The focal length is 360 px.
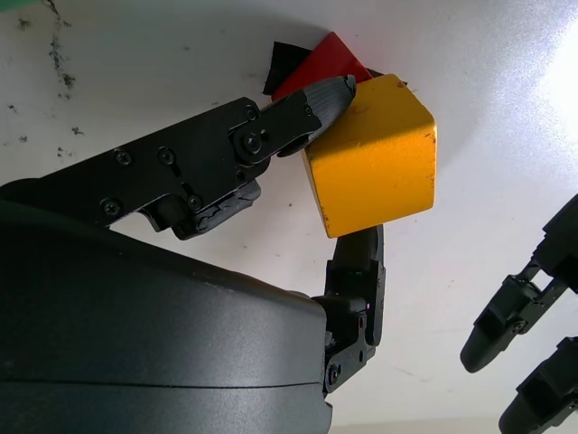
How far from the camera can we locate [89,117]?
0.204 meters

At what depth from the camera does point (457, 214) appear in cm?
30.1

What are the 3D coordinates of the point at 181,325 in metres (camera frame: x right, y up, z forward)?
(-0.020, -0.019, 0.061)

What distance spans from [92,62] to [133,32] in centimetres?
2.9

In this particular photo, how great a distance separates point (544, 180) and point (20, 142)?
1.238ft

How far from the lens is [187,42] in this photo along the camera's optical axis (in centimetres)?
18.4

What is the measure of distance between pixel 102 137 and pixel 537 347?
23.78 inches

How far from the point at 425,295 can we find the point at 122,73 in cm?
34.0

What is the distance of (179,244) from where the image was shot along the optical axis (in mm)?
286

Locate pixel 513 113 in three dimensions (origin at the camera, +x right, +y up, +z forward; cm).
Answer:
(14.9, 7.2, 24.2)

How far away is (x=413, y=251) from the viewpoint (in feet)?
1.071

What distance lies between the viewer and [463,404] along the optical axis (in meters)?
0.644

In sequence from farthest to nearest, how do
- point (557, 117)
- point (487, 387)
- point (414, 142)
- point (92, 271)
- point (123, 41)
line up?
point (487, 387) > point (557, 117) > point (123, 41) > point (414, 142) > point (92, 271)

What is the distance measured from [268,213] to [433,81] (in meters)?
0.146

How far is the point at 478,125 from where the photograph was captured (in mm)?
243

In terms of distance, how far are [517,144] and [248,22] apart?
20.9 centimetres

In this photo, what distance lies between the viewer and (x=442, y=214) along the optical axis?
29.8cm

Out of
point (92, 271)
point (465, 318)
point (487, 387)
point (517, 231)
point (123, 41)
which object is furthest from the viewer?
point (487, 387)

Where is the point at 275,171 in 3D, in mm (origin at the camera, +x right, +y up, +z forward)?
(-15, 33, 250)

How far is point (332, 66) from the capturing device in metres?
0.171

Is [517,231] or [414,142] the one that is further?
[517,231]

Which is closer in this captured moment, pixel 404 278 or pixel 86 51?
pixel 86 51

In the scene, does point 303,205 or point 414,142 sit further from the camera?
point 303,205
